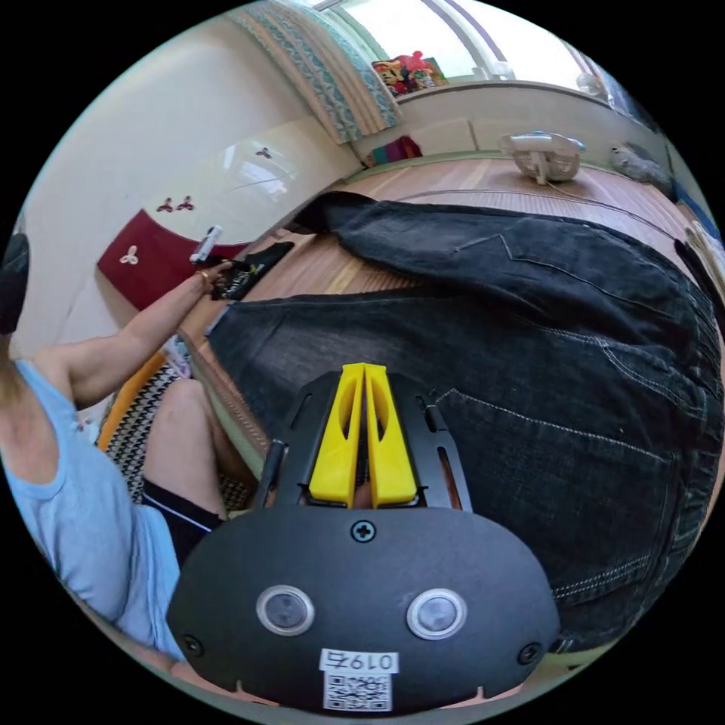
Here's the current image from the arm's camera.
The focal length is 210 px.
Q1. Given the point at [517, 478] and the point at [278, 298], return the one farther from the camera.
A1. The point at [278, 298] is further.

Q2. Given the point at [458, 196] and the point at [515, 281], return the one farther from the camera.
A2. The point at [458, 196] is further.

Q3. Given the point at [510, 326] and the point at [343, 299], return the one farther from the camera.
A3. The point at [343, 299] is further.

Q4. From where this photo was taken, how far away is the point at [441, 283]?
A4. The camera is 24.5 centimetres from the point at [441, 283].

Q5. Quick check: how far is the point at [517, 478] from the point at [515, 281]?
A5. roughly 19.7 centimetres

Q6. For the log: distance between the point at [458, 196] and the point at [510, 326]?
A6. Roughly 48.0 centimetres in a straight line.

